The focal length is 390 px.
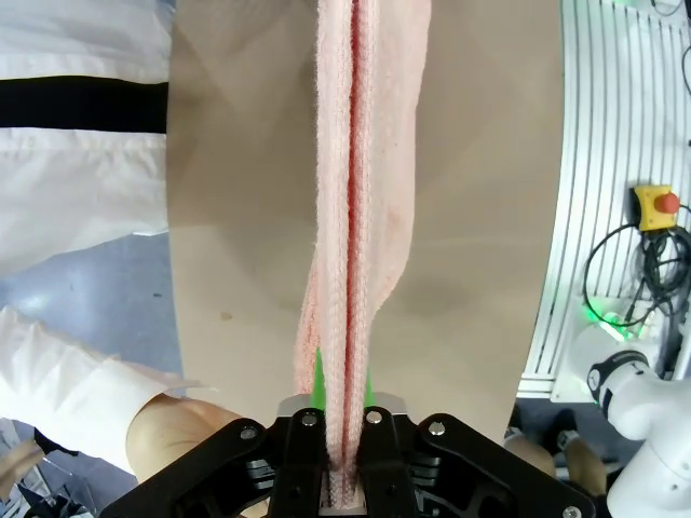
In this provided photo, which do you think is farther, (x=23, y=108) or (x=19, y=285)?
(x=19, y=285)

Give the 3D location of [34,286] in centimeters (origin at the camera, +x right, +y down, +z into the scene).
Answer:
(-182.6, 12.6, 179.1)

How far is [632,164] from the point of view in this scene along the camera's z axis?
579mm

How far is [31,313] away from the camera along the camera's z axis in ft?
6.071

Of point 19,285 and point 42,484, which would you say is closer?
point 19,285

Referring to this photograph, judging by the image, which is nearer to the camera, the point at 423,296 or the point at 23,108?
the point at 23,108

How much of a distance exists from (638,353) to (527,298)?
0.888 feet

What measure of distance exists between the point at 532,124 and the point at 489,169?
9.3 centimetres

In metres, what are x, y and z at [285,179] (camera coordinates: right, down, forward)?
(-0.084, -0.123, 0.550)

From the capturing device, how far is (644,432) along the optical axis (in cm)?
42.5

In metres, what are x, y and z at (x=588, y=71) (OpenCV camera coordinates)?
(0.445, -0.351, 0.549)

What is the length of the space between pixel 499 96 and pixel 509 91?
1.7 cm

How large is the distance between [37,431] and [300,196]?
2.686 metres

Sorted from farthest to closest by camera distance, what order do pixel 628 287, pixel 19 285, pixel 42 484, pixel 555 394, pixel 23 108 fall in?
1. pixel 42 484
2. pixel 19 285
3. pixel 555 394
4. pixel 628 287
5. pixel 23 108

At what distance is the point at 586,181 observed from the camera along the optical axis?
1.990 ft

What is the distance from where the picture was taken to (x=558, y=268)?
65.9cm

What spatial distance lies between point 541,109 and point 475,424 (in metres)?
0.517

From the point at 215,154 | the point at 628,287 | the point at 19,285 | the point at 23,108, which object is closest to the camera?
the point at 23,108

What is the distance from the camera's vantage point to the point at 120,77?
1.389 feet

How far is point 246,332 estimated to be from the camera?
24.66 inches

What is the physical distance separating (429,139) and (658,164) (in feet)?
1.644

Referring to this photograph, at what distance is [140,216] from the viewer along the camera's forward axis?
0.554m

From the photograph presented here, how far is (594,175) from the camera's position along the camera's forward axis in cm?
60.0
